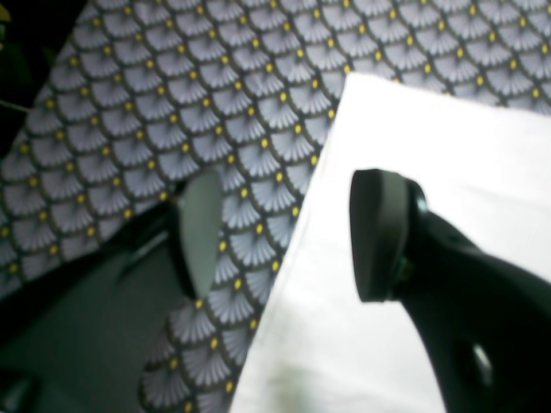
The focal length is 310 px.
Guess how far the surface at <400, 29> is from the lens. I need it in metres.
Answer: 0.249 metres.
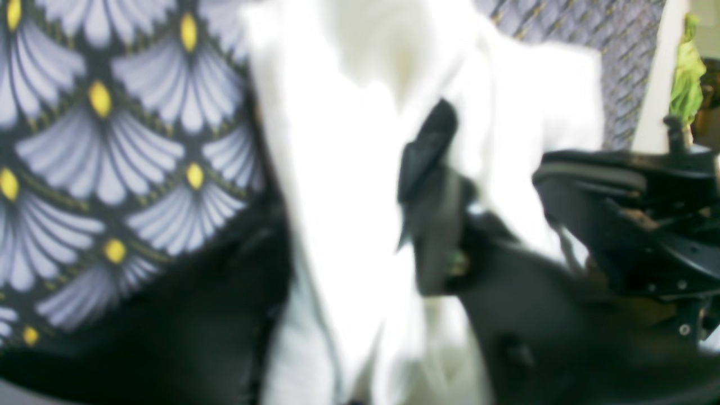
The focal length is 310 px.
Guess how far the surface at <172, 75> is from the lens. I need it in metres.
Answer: 0.075 metres.
